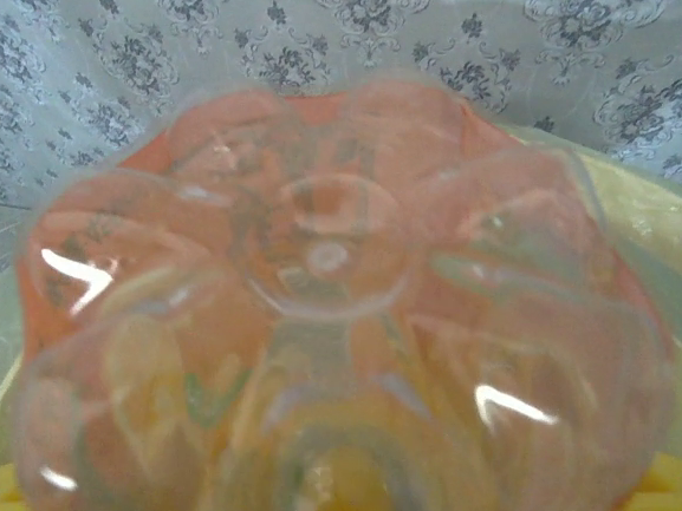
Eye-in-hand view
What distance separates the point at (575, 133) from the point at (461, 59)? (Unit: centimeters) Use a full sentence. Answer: The distance of the point at (575, 133) from the point at (461, 59) is about 9.4 centimetres.
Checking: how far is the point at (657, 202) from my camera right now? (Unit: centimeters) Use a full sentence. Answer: Seen from the camera, the point at (657, 202) lies at a depth of 16.6 centimetres.
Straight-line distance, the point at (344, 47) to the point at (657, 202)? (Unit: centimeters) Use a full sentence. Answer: The estimated distance from the point at (657, 202) to the point at (344, 47) is 20.1 centimetres.
